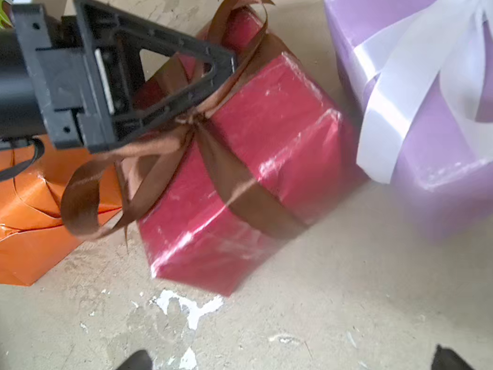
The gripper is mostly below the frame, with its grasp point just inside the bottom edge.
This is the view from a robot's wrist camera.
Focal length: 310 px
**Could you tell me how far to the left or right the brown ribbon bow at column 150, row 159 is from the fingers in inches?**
Left: 3.4 inches.

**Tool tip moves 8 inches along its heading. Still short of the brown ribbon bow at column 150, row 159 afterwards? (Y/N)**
N.

